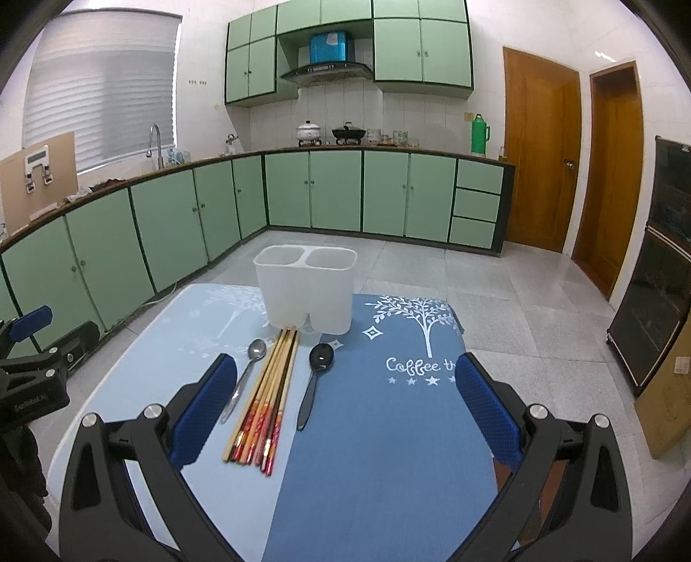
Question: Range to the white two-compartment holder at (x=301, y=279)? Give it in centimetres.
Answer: 36.5 centimetres

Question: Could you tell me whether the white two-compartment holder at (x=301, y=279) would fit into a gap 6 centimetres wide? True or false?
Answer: false

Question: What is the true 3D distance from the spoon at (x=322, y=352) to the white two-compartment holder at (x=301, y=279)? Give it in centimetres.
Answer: 10.7 centimetres

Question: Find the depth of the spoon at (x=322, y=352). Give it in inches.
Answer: 14.6 inches

